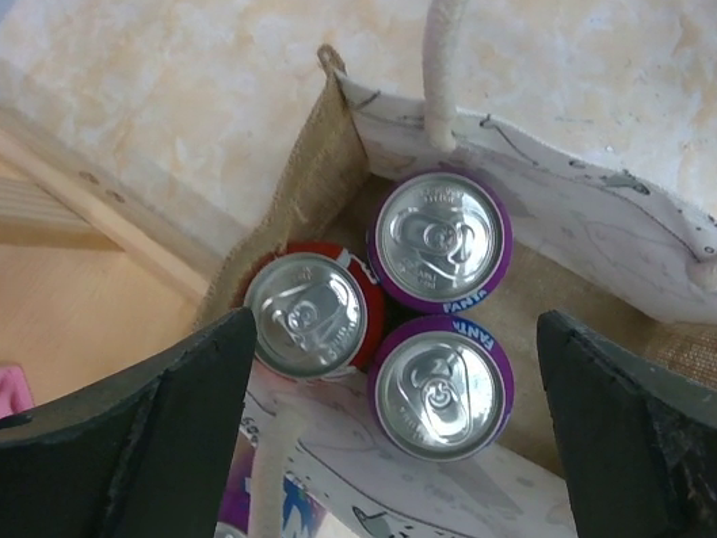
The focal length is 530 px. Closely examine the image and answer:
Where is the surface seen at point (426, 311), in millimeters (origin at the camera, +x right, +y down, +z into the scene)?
(30, 18, 231)

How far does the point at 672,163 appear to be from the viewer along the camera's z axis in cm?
31.2

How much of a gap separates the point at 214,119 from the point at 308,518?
252mm

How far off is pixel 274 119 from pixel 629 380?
0.993 ft

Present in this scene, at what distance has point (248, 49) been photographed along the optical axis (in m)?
0.354

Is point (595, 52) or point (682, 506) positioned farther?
point (595, 52)

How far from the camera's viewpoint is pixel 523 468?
299 mm

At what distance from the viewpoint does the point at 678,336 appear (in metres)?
0.257

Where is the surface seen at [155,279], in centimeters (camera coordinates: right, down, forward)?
(-13.3, 0.7, 35.6)

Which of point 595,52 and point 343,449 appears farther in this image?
point 595,52

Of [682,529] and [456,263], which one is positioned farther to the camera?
[456,263]

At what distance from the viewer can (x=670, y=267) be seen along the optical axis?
0.213 m

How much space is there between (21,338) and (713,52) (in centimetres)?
48.6

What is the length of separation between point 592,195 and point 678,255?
0.041 metres

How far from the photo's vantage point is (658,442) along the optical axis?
7.8 centimetres

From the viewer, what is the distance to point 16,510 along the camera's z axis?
6.1cm

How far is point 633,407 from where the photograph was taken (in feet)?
0.283

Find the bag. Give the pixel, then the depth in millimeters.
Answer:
[603,222], 235 millimeters
